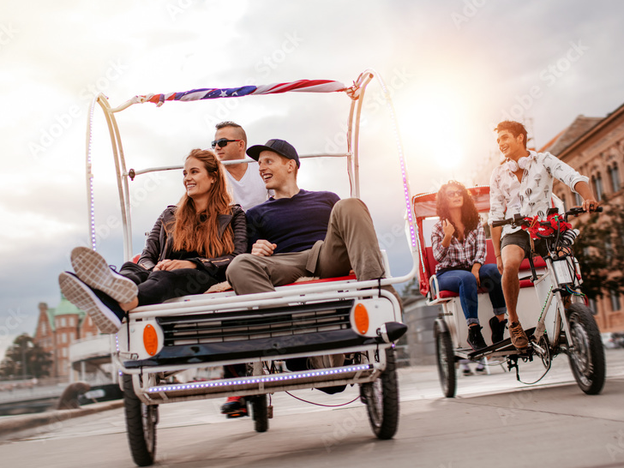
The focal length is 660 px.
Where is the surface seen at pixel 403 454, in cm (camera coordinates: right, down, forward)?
(46, 110, 330)

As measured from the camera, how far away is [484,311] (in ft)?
21.8

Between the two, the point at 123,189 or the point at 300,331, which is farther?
the point at 123,189

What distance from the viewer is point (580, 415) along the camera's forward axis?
4015 mm

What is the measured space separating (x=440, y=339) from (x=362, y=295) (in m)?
3.88

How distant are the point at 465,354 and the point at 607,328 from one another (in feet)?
141

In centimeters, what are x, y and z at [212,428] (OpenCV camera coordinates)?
(-100, 194, 657)

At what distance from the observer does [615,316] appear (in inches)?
1719

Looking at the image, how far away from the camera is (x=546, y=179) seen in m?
5.84

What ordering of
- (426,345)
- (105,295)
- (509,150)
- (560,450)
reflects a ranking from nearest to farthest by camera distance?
(560,450), (105,295), (509,150), (426,345)

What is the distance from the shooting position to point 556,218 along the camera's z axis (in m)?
5.31

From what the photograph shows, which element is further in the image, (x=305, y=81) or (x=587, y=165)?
(x=587, y=165)

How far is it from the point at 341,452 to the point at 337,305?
2.66ft

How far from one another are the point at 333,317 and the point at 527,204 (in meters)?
2.97

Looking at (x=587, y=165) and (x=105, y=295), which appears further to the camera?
(x=587, y=165)

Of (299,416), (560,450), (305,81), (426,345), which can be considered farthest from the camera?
(426,345)

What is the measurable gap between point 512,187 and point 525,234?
1.52 ft

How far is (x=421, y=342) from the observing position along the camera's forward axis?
29676 mm

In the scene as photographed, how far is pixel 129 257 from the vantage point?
17.0ft

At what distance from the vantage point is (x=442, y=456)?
3141 mm

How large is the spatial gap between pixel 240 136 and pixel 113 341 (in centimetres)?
358

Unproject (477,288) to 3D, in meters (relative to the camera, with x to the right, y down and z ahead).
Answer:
(1.66, 0.55, 6.61)

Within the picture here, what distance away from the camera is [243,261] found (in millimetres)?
3866
